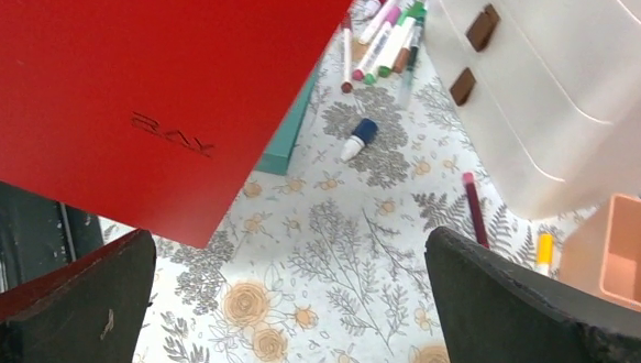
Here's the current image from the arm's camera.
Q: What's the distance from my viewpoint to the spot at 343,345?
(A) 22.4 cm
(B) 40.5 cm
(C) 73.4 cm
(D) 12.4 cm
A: B
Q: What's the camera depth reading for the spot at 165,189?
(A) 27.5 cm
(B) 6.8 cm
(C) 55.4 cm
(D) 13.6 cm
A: A
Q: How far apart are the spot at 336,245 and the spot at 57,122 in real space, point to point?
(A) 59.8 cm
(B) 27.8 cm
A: B
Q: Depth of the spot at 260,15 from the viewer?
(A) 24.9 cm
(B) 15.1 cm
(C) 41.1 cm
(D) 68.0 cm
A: B
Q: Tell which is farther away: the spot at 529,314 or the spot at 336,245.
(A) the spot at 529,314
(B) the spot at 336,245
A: B
